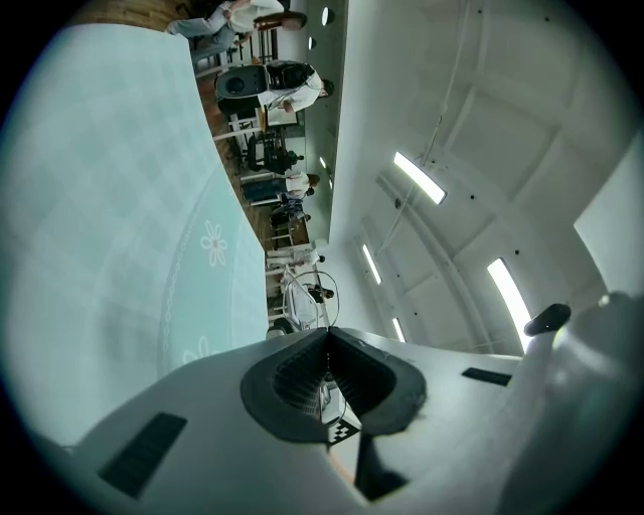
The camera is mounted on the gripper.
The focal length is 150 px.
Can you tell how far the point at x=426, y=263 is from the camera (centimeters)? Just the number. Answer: 293.7
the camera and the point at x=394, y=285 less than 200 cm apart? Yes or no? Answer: no
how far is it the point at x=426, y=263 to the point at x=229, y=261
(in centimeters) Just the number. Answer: 352.5
